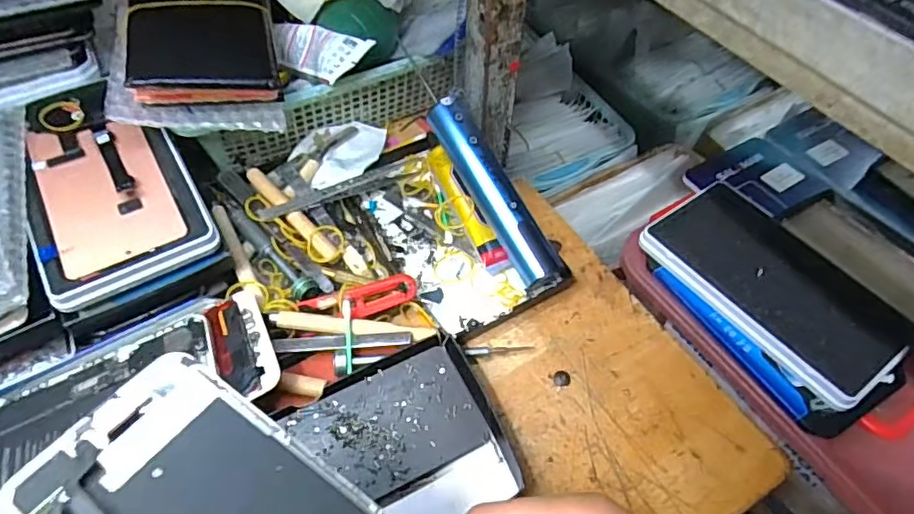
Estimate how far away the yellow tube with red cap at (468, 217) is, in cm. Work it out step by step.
Opposite edges: (430, 150), (501, 269)
True size ≈ 10.6 cm
Size in pixels = √((501 - 430)² + (269 - 150)²) = 139 px
Focal length ≈ 570 px
Depth = focal length × true size / size in pixels = 570 × 10.6 / 139 = 43.5 cm
